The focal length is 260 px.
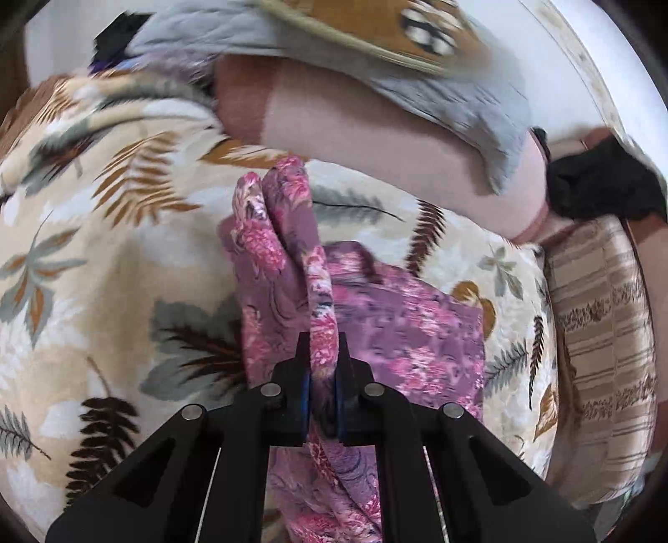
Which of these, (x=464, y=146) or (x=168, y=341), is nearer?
(x=168, y=341)

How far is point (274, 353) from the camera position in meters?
0.149

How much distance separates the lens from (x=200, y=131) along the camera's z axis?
0.299 metres

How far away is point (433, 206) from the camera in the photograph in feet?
1.426

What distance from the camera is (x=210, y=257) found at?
24.3 centimetres

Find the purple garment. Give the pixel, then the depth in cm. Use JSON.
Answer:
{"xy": [417, 334], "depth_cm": 27.5}

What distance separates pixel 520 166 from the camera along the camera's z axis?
356mm

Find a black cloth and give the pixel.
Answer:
(601, 183)

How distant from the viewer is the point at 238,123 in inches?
12.95

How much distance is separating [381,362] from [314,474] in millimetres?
139

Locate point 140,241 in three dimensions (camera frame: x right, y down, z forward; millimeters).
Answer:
(-188, -32, 214)

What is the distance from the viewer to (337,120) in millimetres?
326

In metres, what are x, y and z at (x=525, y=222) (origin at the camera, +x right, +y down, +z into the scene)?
(0.493, -0.123, 0.473)

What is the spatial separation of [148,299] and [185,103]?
29.0cm

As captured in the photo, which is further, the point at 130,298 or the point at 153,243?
the point at 153,243

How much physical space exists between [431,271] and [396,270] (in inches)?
3.33

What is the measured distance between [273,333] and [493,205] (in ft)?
1.695

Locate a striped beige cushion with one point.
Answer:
[601, 334]

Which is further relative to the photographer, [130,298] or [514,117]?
[514,117]

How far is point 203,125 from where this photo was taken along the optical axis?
306 mm
